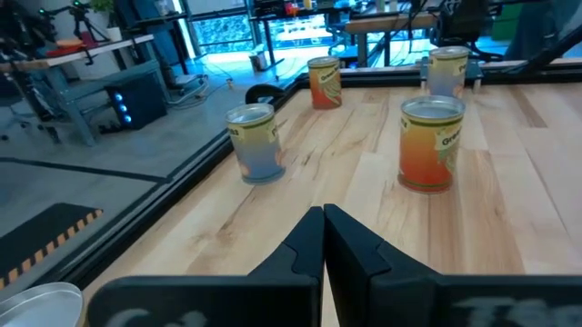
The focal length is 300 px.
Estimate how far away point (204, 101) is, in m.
3.573
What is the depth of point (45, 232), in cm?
96.6
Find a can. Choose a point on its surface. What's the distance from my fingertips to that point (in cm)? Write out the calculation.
Where the fingertips would meet: pixel (321, 217), depth ~ 11.0 cm
Can: pixel (431, 119), depth ~ 30.9 cm
Ahead = object depth - fingertip depth = 30.9 - 11.0 = 19.9 cm
Right of the fingertips ~ 13.5 cm
Down from the fingertips ~ -6.8 cm
Distance = sqrt(ahead**2 + right**2 + down**2) = sqrt(19.9**2 + 13.5**2 + (-6.8)**2) = 25.0 cm
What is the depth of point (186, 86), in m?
3.910
